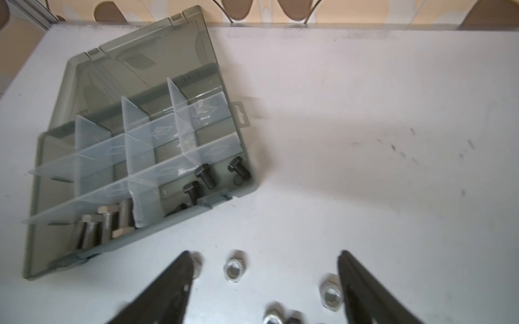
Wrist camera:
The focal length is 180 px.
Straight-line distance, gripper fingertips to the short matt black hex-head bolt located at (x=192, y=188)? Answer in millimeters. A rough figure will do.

195 mm

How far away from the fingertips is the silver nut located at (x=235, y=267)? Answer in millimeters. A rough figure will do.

170 mm

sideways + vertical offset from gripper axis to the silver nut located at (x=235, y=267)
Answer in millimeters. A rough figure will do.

39 mm left and 138 mm down

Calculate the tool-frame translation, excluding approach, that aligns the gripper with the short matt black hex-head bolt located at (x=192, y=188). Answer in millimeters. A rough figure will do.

104 mm left and 64 mm down

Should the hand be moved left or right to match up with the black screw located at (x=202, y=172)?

left

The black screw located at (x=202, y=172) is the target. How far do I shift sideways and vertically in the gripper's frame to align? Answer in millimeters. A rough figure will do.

91 mm left and 48 mm down

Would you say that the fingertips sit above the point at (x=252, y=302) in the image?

yes

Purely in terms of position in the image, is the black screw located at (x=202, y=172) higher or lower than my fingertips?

higher

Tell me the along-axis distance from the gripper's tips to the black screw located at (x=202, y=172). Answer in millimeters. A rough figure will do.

167 mm

